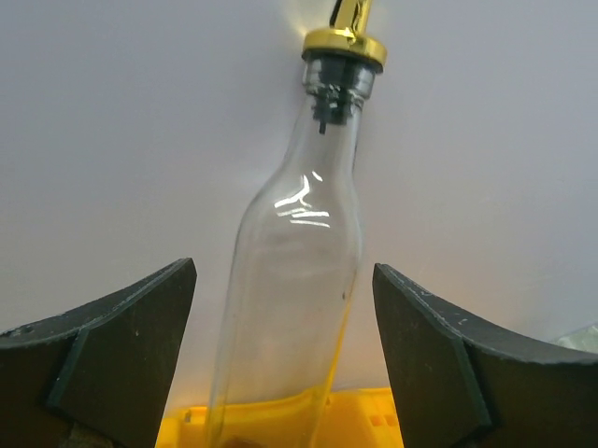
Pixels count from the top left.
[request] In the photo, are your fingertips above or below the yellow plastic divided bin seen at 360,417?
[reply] above
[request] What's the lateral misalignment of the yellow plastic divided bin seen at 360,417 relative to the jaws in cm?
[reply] right 4.2 cm
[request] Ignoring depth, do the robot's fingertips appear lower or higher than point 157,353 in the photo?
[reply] higher
